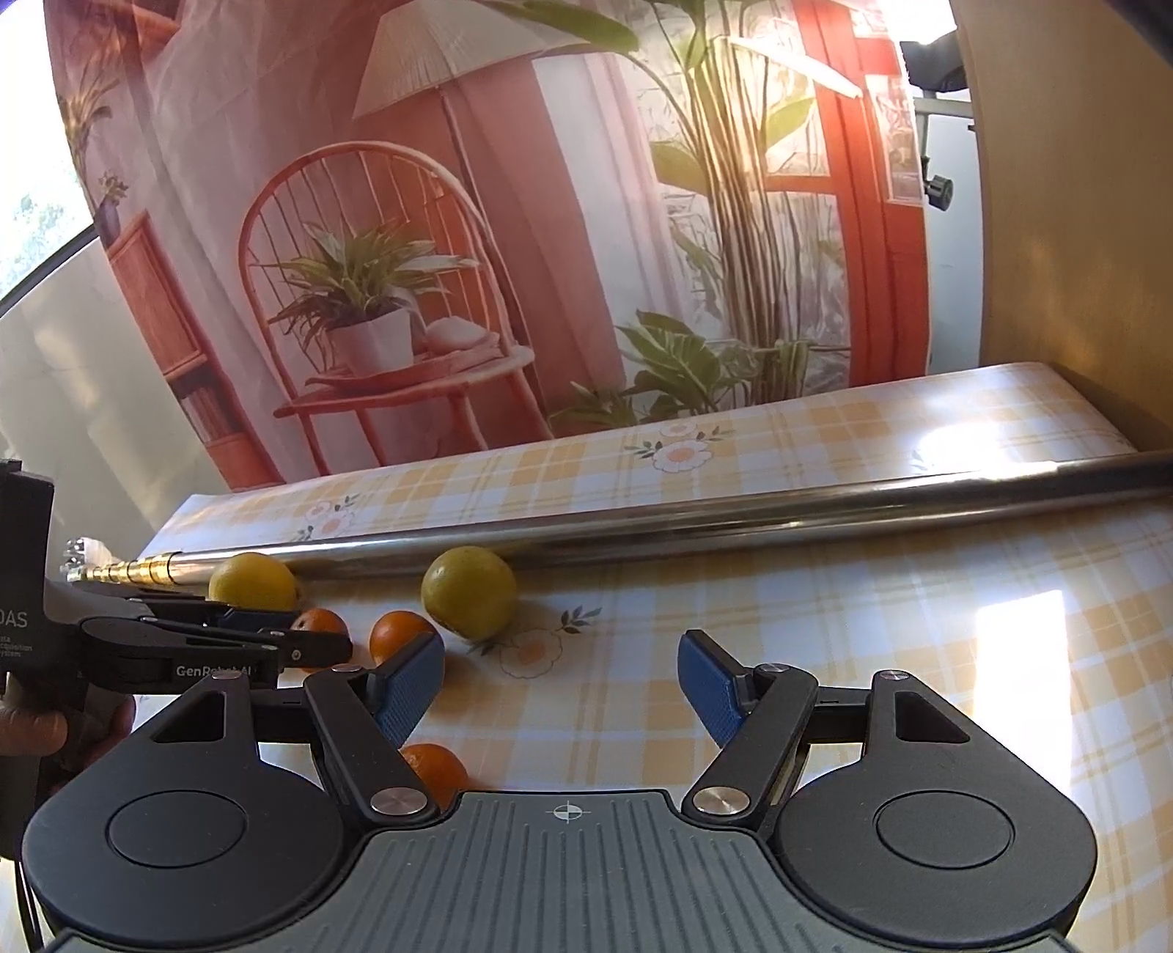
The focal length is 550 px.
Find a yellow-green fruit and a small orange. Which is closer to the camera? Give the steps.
Yellow-green fruit: pixel (470, 587), depth ≈ 24.8 cm
Small orange: pixel (441, 772), depth ≈ 18.9 cm
Comparison: 18.9 < 24.8
Answer: small orange
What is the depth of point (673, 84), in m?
0.42
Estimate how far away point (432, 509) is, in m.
0.38
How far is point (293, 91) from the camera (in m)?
0.47
